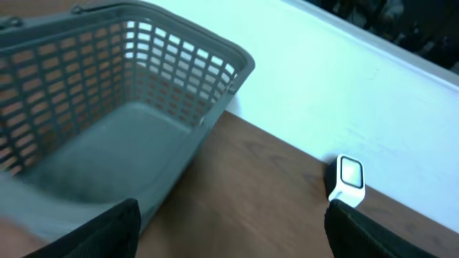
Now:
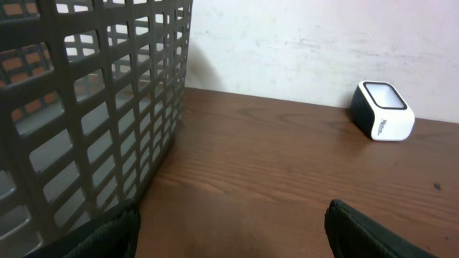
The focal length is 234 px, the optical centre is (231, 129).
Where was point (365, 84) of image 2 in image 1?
[342, 158]
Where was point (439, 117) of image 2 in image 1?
[394, 195]
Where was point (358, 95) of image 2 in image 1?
[334, 163]
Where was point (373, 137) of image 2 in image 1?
[329, 199]
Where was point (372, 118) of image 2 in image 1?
[334, 186]
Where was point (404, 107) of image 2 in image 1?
[361, 187]
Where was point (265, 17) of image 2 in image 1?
[289, 81]
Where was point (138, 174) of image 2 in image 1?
[165, 194]
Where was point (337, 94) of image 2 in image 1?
[323, 151]
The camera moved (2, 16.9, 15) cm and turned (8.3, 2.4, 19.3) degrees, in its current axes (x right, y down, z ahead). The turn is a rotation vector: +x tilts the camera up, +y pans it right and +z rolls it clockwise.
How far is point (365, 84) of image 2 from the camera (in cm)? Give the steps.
Match in image 1: (342, 158)
Lens distortion: small
Without the rotation = (342, 158) rotated by (-8.3, -2.4, -19.3) degrees = (341, 155)
Shift in y = 155 - 84 = 71 px
Pixels from centre = 155 - 129 = 26 px
Depth = (focal length × move down - pixels from centre × move ahead) / shift = (234 × 16.9 - 26 × 15) / 71 = (3954.6 - 390) / 71 = 3564.6 / 71 = 50.2 cm
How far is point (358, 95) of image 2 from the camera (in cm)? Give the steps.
Match in image 1: (334, 163)
Lens distortion: small
Without the rotation = (334, 163) rotated by (-8.3, -2.4, -19.3) degrees = (336, 162)
Shift in y = 162 - 95 = 67 px
Pixels from centre = 162 - 129 = 33 px
Depth = (focal length × move down - pixels from centre × move ahead) / shift = (234 × 16.9 - 33 × 15) / 67 = (3954.6 - 495) / 67 = 3459.6 / 67 = 51.6 cm
